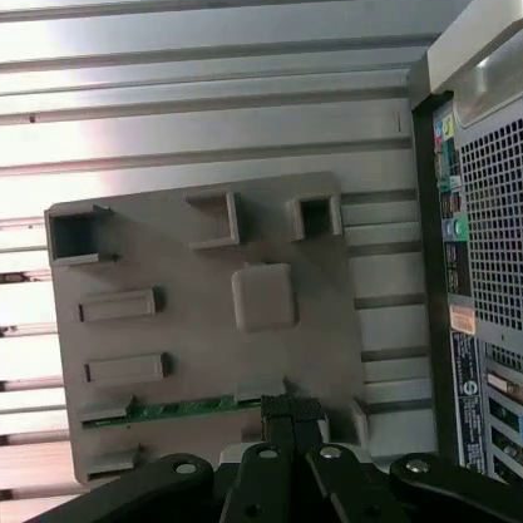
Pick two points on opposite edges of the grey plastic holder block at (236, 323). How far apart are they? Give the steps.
Actual size ≈ 21.6 cm
Opposite edges: (60, 344), (354, 309)
Size in the image = √((354 - 60)² + (344 - 309)²) = 296 px
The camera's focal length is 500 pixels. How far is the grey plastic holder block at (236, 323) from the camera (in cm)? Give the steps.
Depth = focal length · actual size / size in the image = 500 · 21.6 / 296 = 36.5 cm
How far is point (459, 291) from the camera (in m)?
0.337
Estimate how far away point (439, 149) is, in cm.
35.0
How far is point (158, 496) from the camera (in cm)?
10.0
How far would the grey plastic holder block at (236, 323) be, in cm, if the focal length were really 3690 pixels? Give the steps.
Depth = focal length · actual size / size in the image = 3690 · 21.6 / 296 = 269.3 cm
